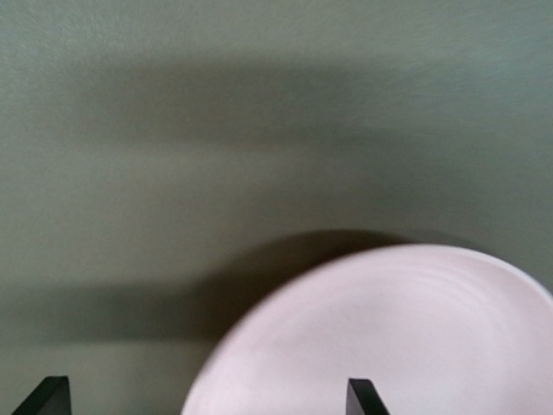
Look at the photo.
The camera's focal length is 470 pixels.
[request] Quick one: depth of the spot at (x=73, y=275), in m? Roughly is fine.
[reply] 0.19
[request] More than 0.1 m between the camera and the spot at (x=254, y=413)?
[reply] Yes
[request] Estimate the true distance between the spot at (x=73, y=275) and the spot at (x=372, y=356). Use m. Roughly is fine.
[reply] 0.15
